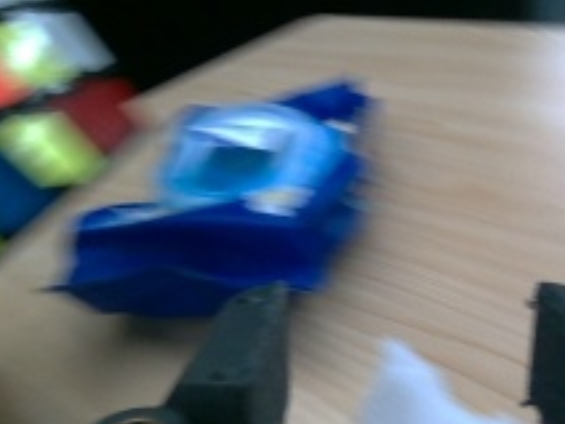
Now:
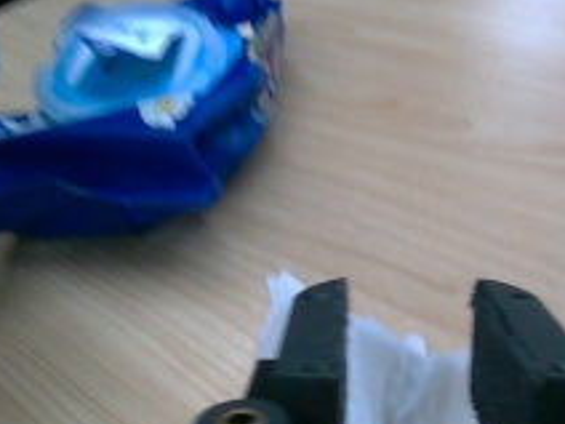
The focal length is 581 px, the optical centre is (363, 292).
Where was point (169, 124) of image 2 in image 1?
[274, 211]
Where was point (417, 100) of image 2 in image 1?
[504, 188]
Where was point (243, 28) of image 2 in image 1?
[335, 124]
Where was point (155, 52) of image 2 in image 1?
[262, 145]
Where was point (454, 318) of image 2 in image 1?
hidden
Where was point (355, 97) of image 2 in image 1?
[443, 186]
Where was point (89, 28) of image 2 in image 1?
[201, 127]
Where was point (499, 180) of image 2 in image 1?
out of view
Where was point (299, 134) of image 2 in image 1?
[390, 221]
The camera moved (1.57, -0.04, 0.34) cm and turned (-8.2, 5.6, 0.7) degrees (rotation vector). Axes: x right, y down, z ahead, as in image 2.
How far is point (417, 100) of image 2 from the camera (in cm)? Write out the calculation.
Same point in image 1: (504, 188)
Lens distortion: small
Without the rotation = (504, 188) rotated by (8.2, -5.6, -0.7) degrees = (447, 101)
Parallax in x = 447 - 417 = 30 px
Pixels from centre = 447 - 363 = 84 px
Depth = (focal length * move right - pixels from centre * move ahead) / parallax = (581 * 1.57 - 84 * 0.34) / 30 = (912.17 - 28.56) / 30 = 883.61 / 30 = 29.5 cm
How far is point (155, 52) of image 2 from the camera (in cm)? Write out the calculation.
Same point in image 1: (262, 145)
Lens distortion: small
Without the rotation = (262, 145) rotated by (8.2, -5.6, -0.7) degrees = (193, 50)
Parallax in x = 193 - 155 = 38 px
Pixels from centre = 193 - 363 = -170 px
Depth = (focal length * move right - pixels from centre * move ahead) / parallax = (581 * 1.57 - (-170) * 0.34) / 38 = (912.17 - (-57.8)) / 38 = 969.97 / 38 = 25.5 cm
